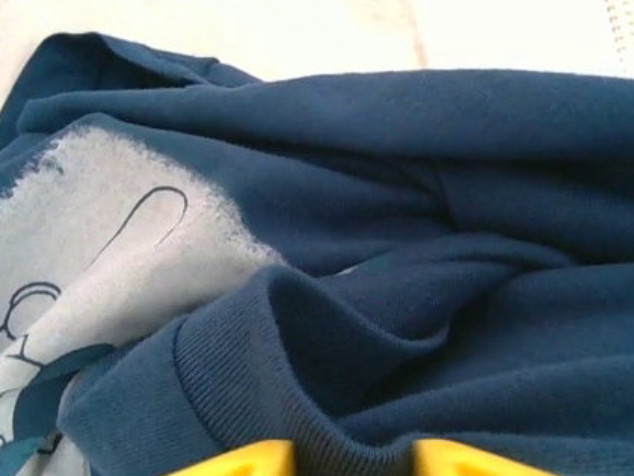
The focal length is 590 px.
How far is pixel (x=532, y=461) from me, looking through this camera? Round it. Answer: From the look of it, pixel (x=532, y=461) is 9 cm from the camera.
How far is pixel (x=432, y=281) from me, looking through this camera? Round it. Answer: From the look of it, pixel (x=432, y=281) is 13 cm from the camera.
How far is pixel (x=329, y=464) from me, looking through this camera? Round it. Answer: From the look of it, pixel (x=329, y=464) is 9 cm from the camera.
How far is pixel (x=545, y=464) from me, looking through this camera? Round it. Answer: From the look of it, pixel (x=545, y=464) is 9 cm from the camera.
